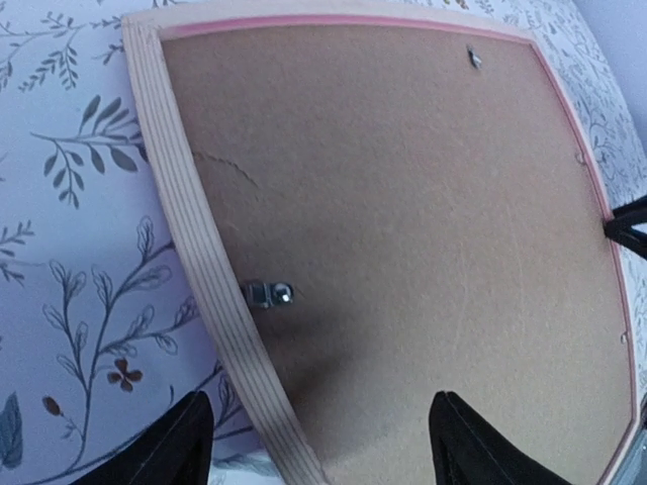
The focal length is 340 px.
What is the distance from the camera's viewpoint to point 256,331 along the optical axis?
0.373ft

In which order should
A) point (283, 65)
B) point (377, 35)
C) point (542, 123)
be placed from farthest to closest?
1. point (542, 123)
2. point (377, 35)
3. point (283, 65)

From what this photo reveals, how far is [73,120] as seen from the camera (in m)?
0.108

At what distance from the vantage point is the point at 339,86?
156mm

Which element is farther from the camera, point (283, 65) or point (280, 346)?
point (283, 65)

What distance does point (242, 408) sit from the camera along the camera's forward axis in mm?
116

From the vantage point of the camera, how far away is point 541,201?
20.1cm

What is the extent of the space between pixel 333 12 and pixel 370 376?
0.183 metres

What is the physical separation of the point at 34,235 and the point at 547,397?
28.3cm

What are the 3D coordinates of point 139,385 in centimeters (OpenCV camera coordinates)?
(-6.4, 5.2, 10.3)

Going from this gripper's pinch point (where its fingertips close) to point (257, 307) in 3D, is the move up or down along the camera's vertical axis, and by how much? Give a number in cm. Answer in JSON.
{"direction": "up", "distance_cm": 2.6}

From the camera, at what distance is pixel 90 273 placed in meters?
0.103

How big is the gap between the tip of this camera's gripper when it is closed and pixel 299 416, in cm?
3.2

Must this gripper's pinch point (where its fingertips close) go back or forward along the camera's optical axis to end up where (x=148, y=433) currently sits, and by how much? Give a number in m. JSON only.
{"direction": "back", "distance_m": 0.028}

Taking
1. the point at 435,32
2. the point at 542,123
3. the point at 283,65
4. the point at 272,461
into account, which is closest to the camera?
the point at 272,461

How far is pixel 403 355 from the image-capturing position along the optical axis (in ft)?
0.463

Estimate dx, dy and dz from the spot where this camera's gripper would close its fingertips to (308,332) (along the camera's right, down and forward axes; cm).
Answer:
(-0.5, -1.6, 3.4)

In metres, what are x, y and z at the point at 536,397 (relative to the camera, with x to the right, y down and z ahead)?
(0.134, 0.099, 0.170)

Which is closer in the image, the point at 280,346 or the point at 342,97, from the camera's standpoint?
the point at 280,346

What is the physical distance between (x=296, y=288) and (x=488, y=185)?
0.128 meters

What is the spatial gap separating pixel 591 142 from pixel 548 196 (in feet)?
0.574

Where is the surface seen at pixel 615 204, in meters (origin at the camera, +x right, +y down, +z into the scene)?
(0.331, -0.037, 0.288)

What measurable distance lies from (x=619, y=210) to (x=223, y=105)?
0.333 meters

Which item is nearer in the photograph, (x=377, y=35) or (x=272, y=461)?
(x=272, y=461)

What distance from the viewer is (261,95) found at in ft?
0.458

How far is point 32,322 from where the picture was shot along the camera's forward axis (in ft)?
0.298

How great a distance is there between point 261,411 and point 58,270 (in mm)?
89
